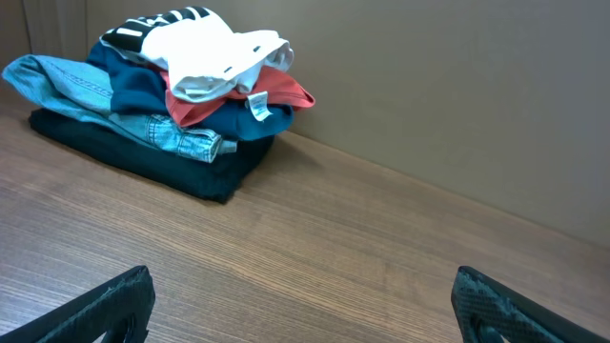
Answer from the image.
Q1. how far ahead of the gripper tips is the label at (257, 99) along its axis
[inches] Leave out the unit.
A1. 13.4

Q2. Teleop check — nudging the hand 22 inches forward, would it still be short of the garment at (206, 180)?
A2. no

Q3. Lateral offset direction of the garment at (206, 180) relative to the TCP: left or right?
A3. left

Q4. My fingers vs the label at (257, 99): how far apart, left to right (inches)? Leave out the unit. Positive means right.
A4. -2.5

